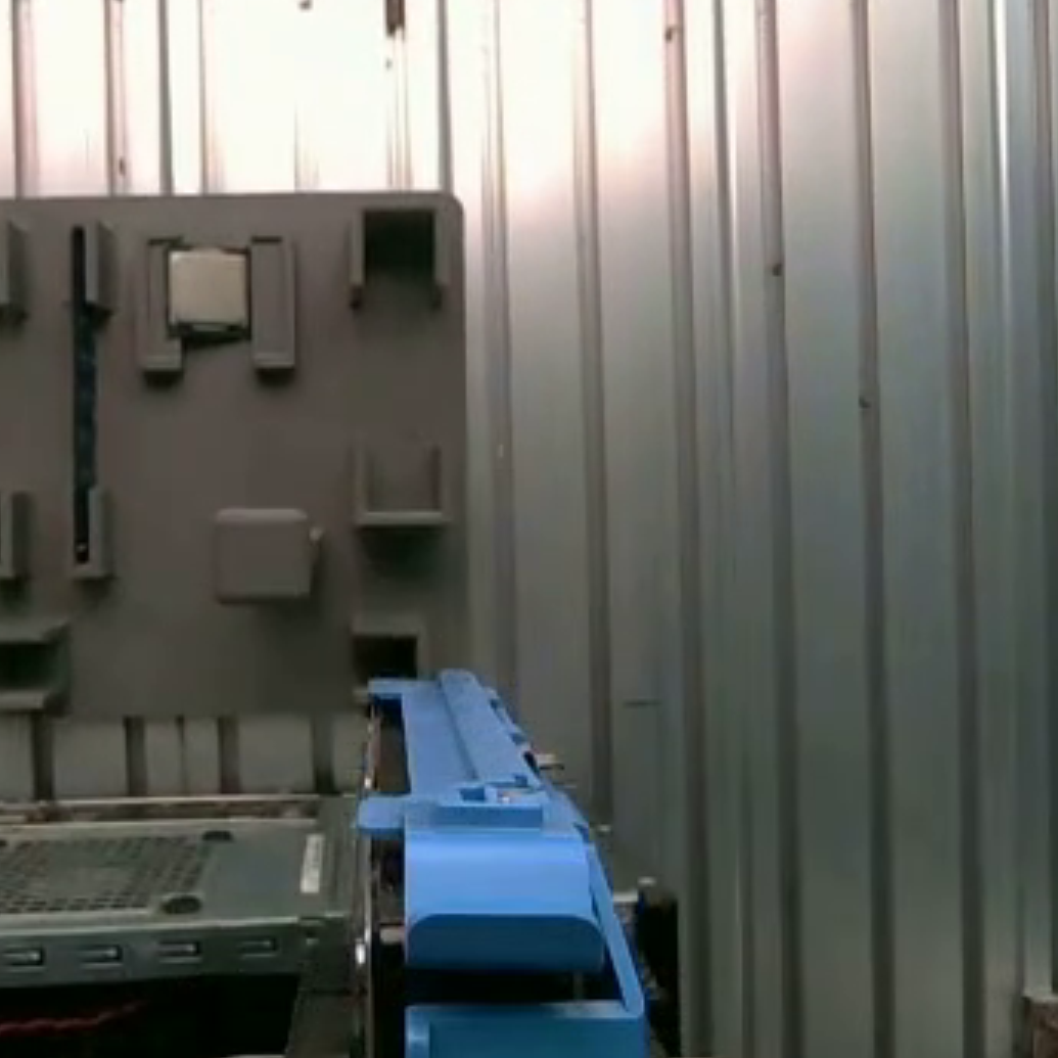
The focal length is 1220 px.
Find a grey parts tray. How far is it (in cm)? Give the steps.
Location: (219, 384)
Edges: (216, 199), (223, 714)
Span in the image = √((223 - 216)² + (714 - 199)²) = 515 px
Physical span ≈ 21.7 cm
Depth = focal length × physical span / span in the image = 1220 × 21.7 / 515 = 51.4 cm
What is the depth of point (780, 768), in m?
0.523
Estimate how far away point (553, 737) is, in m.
0.520
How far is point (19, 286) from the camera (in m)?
0.505
